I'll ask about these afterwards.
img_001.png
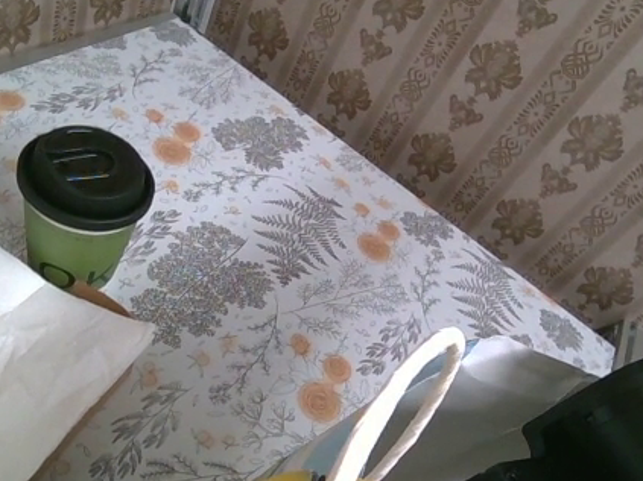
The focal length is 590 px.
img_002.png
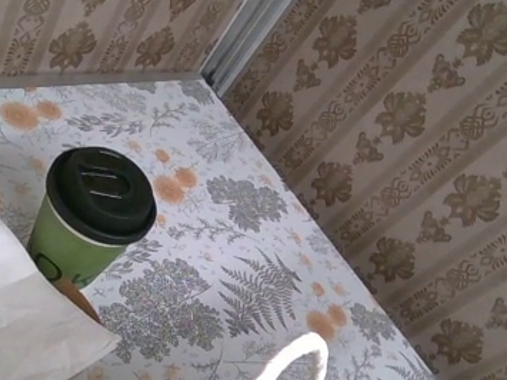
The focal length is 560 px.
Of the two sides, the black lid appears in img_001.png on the left.
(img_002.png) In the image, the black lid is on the left.
